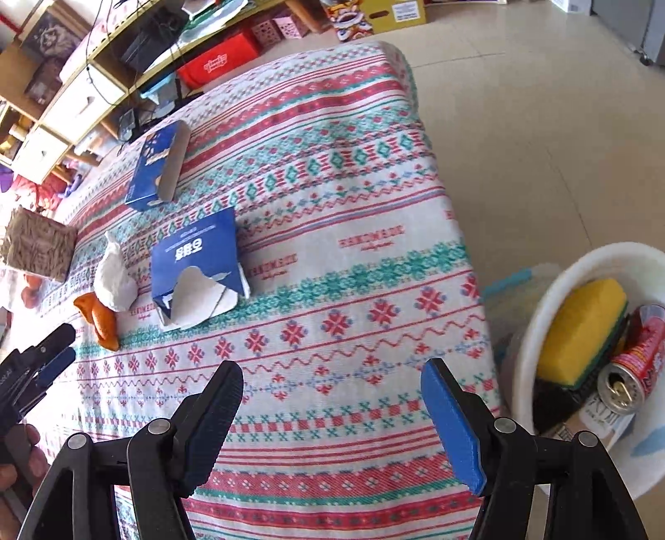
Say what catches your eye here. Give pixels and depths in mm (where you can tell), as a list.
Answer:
- red can (636, 362)
- white bin (639, 467)
- yellow sponge (582, 328): 164 mm
- peel (100, 318): 247 mm

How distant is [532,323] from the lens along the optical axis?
0.165 meters

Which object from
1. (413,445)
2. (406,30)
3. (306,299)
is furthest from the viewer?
(406,30)

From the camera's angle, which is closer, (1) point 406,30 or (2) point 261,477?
(2) point 261,477

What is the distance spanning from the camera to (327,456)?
16.7cm

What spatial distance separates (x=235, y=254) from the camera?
20.2cm

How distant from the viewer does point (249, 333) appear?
0.205m

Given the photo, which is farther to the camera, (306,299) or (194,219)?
(194,219)

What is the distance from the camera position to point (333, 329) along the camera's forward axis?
187 millimetres

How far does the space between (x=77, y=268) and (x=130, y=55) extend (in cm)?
84.8

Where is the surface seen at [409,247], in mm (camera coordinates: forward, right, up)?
(190, 47, 21)

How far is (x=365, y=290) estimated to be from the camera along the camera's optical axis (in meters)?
0.188

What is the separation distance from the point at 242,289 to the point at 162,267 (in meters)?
0.079

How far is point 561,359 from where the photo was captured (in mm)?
164

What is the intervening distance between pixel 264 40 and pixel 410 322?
1086 millimetres

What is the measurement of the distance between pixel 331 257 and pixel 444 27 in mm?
897

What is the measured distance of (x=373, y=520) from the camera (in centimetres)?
14.7

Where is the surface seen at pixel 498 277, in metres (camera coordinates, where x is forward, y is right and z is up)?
(0.458, 0.270, 0.006)
